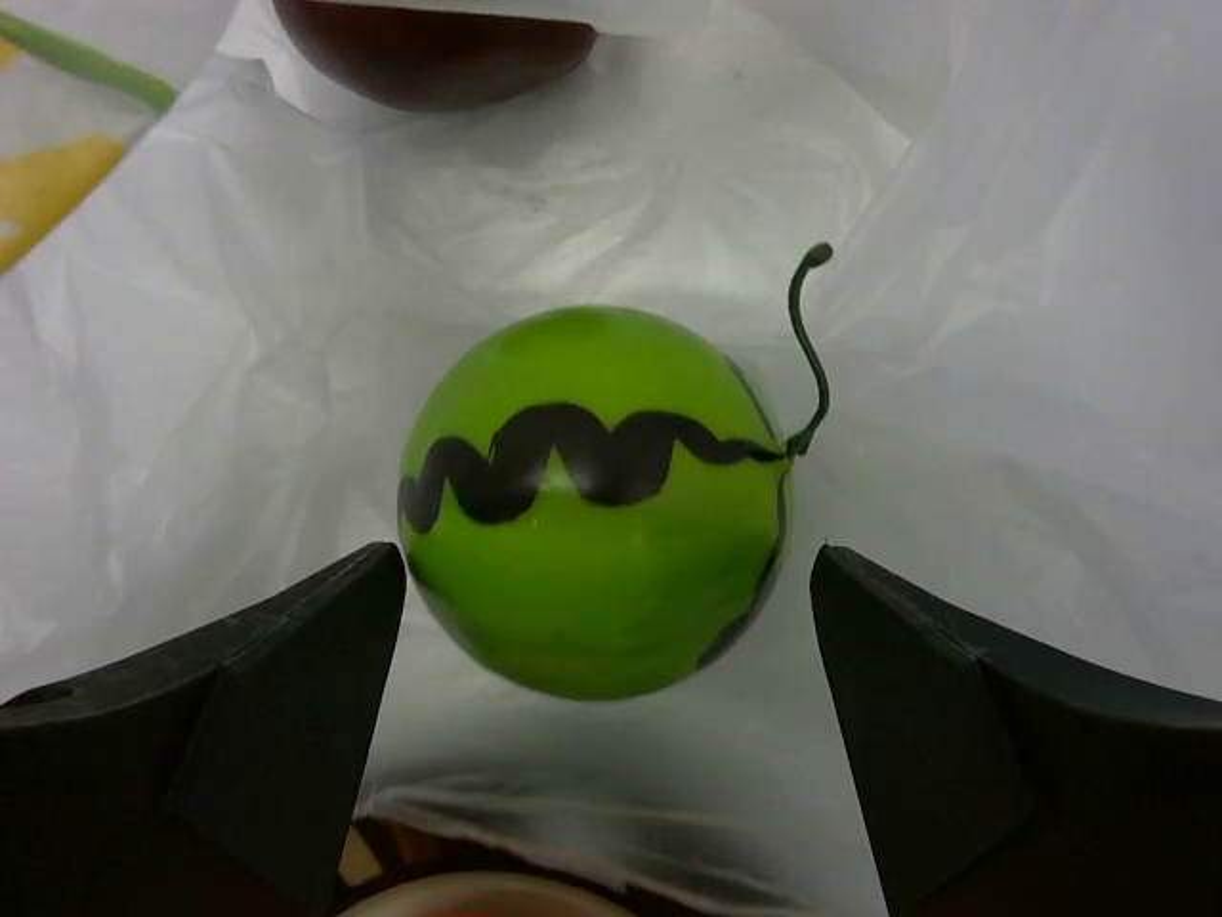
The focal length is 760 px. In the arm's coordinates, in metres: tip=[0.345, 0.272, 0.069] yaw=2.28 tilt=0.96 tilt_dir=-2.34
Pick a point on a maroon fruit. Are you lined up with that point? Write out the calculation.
Maroon fruit: pixel (430, 39)
Where the gripper would land, going straight down: (604, 560)
Offset right in the picture ≈ -0.041 m
Offset up in the picture ≈ 0.120 m
Picture right, in the arm's axes = (cos(yaw), sin(yaw)) = (cos(2.28), sin(2.28)) = (-0.651, 0.759)
Picture up, in the arm's axes = (-sin(yaw), cos(yaw)) = (-0.759, -0.651)
Move = offset right * picture right + offset up * picture up = -0.041 * (-0.651, 0.759) + 0.120 * (-0.759, -0.651) = (-0.064, -0.109) m
New position = tip + move = (0.345, 0.272) + (-0.064, -0.109) = (0.281, 0.163) m
Length of the move = sqrt((-0.064)^2 + (-0.109)^2) = 0.126 m
Lined up (within 0.02 m)? 0.126 >= 0.02, so no
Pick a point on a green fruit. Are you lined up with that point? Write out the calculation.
Green fruit: pixel (594, 505)
Where the gripper would land, going straight down: (604, 560)
Offset right in the picture ≈ 0.003 m
Offset up in the picture ≈ 0.010 m
Picture right, in the arm's axes = (cos(yaw), sin(yaw)) = (cos(2.28), sin(2.28)) = (-0.651, 0.759)
Picture up, in the arm's axes = (-sin(yaw), cos(yaw)) = (-0.759, -0.651)
Move = offset right * picture right + offset up * picture up = 0.003 * (-0.651, 0.759) + 0.010 * (-0.759, -0.651) = (-0.010, -0.004) m
New position = tip + move = (0.345, 0.272) + (-0.010, -0.004) = (0.335, 0.268) m
Length of the move = sqrt((-0.010)^2 + (-0.004)^2) = 0.011 m
Lined up (within 0.02 m)? 0.011 < 0.02, so yes
